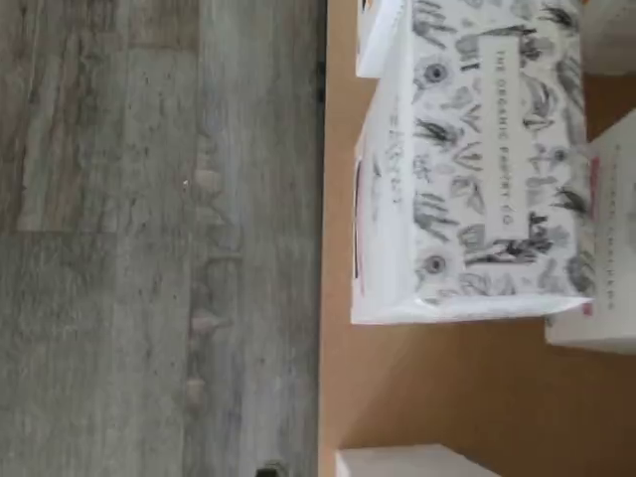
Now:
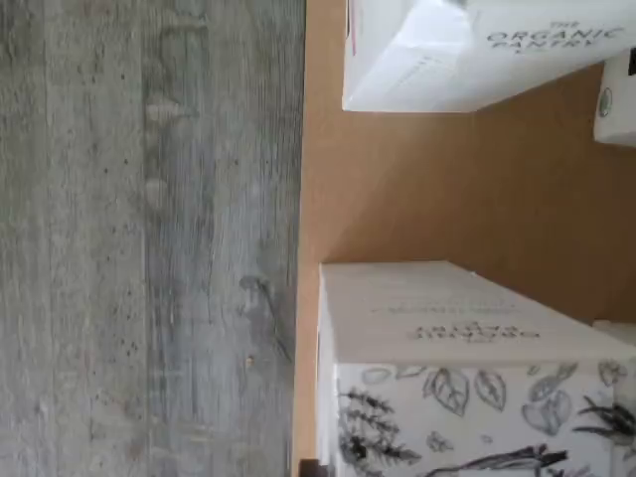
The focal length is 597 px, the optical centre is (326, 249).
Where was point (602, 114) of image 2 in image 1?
[549, 324]
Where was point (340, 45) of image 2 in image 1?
[347, 276]
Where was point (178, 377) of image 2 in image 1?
out of view
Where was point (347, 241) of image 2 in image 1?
[358, 429]
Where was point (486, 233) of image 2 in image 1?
[470, 419]
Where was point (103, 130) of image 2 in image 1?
[156, 340]
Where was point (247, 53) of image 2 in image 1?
[272, 276]
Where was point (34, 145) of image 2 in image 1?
[98, 354]
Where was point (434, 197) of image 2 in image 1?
[426, 390]
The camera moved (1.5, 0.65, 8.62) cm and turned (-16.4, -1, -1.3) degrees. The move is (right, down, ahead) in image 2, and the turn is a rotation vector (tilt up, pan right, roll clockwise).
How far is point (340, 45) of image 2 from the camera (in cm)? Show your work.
Same point in image 1: (347, 276)
Lens distortion: small
Corrected for the turn = (347, 276) rotated by (16.4, 1, 1.3) degrees = (360, 103)
Shift in y = 103 - 45 = 58 px
Pixels from centre = 103 - 249 = -146 px
Depth = (focal length * move down - pixels from centre * move ahead) / shift = (597 * 0.65 - (-146) * 8.62) / 58 = (388.05 - (-1258.52)) / 58 = 1646.57 / 58 = 28.4 cm
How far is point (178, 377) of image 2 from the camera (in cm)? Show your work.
Same point in image 1: out of view, so can't triangulate
Depth: about 37.5 cm
